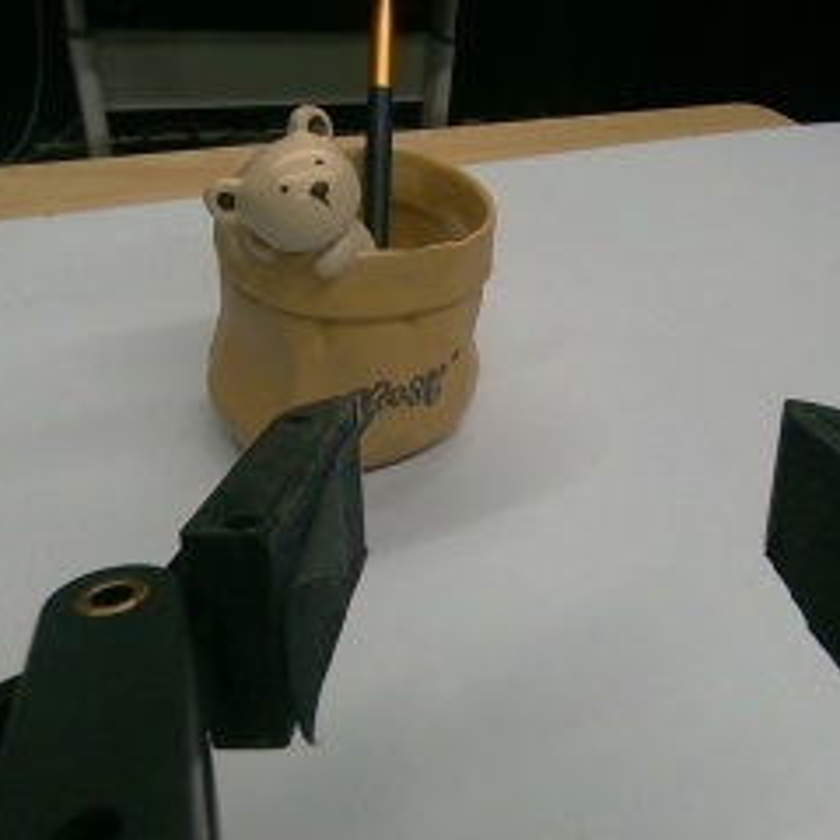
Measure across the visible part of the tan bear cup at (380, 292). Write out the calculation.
Real size ≈ 7.0 cm
Edges: (222, 273), (476, 305)
Apparent size = √((476 - 222)² + (305 - 273)²) = 256 px
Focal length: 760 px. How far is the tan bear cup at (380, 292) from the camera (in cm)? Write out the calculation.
Depth = focal length × real size / apparent size = 760 × 7.0 / 256 = 20.8 cm
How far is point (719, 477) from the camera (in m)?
0.266
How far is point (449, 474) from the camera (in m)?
0.246
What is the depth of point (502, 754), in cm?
17.9
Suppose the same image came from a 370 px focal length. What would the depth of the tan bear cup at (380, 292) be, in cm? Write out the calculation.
Depth = focal length × real size / apparent size = 370 × 7.0 / 256 = 10.1 cm
